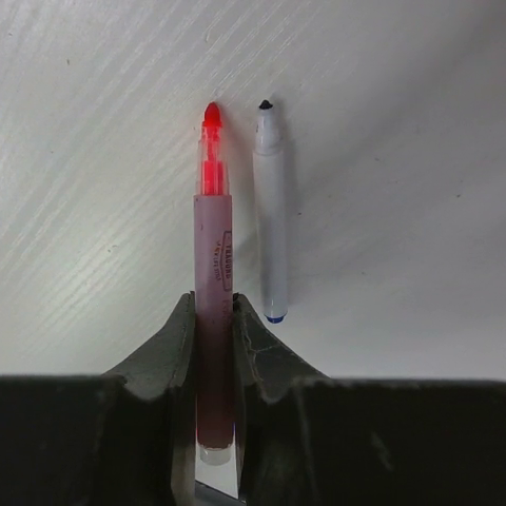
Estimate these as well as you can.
Question: I need the width of the translucent red pen seen at [213, 253].
Answer: 0.010 m

Question: What's the real length of the translucent red pen seen at [213, 253], longest dimension?
A. 0.159 m B. 0.063 m C. 0.100 m
Answer: C.

